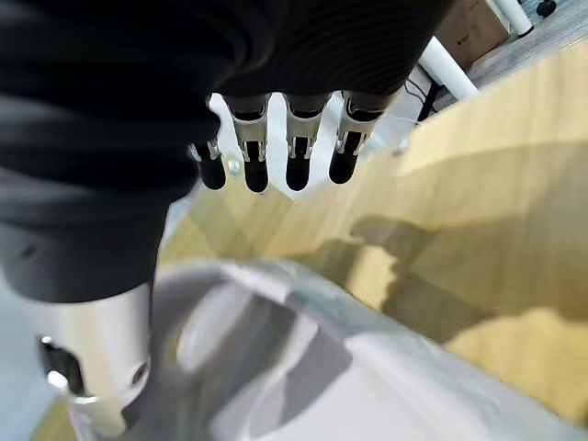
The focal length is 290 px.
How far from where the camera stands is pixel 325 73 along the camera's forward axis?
0.078 metres

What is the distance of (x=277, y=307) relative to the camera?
0.698ft

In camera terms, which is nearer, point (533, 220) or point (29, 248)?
point (29, 248)

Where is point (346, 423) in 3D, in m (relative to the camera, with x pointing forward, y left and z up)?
(0.154, -0.035, -0.100)

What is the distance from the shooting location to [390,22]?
0.210 ft

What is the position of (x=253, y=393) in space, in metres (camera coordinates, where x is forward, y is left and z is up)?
(0.190, 0.018, -0.104)

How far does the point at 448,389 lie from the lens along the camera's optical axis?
0.362 ft

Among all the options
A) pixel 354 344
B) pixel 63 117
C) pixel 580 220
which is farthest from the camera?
pixel 580 220

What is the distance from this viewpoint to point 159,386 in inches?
6.75

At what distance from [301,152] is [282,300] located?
0.080 meters

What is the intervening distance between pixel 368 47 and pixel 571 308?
0.557 ft

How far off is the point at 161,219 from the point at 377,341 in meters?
0.104

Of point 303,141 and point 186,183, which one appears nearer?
point 186,183

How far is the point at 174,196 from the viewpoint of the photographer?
0.198 feet

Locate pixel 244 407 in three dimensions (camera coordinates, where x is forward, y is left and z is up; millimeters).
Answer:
(185, 22, -110)

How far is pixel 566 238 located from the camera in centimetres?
16.6

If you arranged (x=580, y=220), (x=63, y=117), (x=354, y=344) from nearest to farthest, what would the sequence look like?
(x=63, y=117) < (x=354, y=344) < (x=580, y=220)

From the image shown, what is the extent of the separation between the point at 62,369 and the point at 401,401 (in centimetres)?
13.6

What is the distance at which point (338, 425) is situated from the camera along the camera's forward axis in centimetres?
15.6

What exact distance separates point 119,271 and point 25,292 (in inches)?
0.67

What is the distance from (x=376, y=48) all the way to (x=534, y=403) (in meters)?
0.155

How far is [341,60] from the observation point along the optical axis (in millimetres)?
73

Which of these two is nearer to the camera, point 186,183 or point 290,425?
point 186,183
